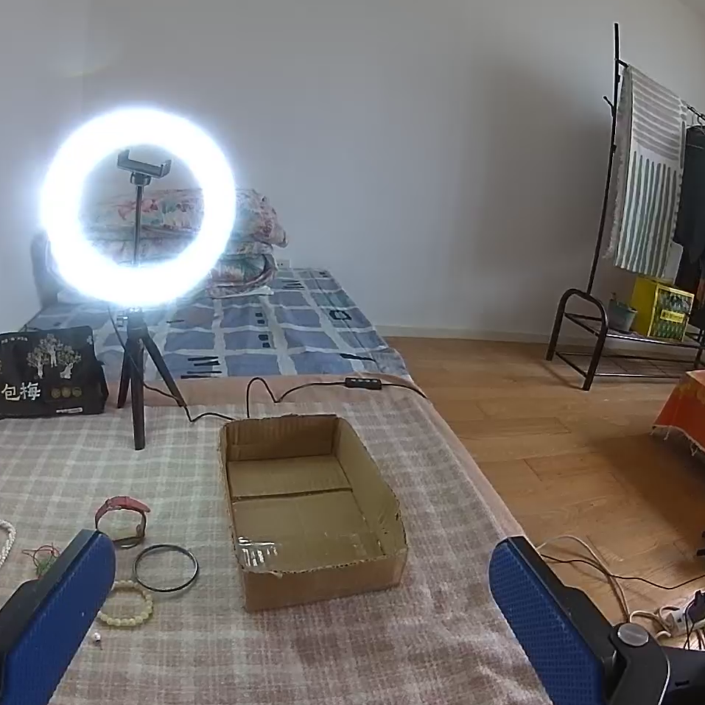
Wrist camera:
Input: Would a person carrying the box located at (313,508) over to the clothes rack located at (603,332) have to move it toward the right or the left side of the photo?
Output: right
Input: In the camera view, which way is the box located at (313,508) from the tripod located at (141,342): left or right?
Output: right
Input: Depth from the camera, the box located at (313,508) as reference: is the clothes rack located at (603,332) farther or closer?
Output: farther
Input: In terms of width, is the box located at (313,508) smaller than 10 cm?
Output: no
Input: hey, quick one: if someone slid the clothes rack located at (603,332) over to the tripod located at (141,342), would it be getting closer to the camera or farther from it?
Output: closer
